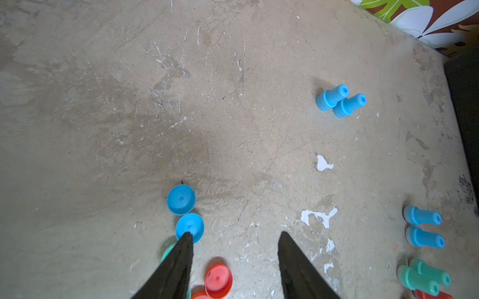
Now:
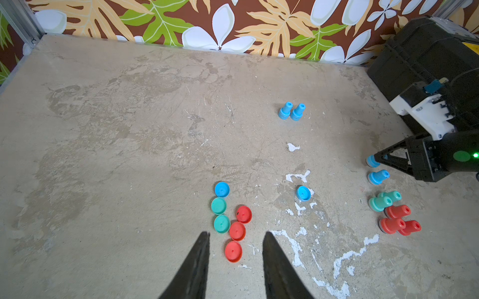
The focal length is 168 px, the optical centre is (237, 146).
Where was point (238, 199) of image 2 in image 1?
[216, 246]
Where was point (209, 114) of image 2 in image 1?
[200, 65]
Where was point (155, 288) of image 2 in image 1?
out of view
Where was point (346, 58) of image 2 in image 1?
[425, 32]
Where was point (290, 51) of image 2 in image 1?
out of view
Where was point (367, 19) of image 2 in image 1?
out of view
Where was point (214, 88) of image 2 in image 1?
[221, 15]
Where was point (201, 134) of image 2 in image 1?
[177, 103]
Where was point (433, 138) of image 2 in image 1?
out of view
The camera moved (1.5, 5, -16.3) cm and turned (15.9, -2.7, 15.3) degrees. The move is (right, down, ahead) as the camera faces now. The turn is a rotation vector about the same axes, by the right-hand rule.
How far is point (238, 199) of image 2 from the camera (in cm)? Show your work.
Same point in image 1: (216, 246)
Lens distortion: small, but non-square pixels can throw off triangulation
Estimated depth ≈ 29.9 cm
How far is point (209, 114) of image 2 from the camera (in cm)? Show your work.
Same point in image 1: (200, 65)
Lens distortion: small, but non-square pixels can throw off triangulation
Estimated depth ≈ 38.2 cm
